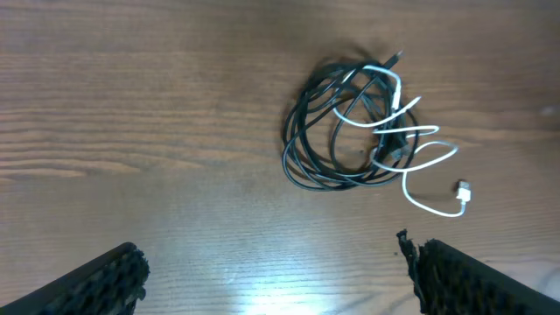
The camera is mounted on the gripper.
Q1. Looking at the image, how far left or right of the fingertips is the black coil at (313,169)?
(a) 0.039 metres to the left
(b) 0.039 metres to the right
A1. (b)

Q2. Find the distance between the black coil at (313,169) and the camera.
(a) 0.357 metres
(b) 0.542 metres
(c) 0.823 metres
A2. (a)

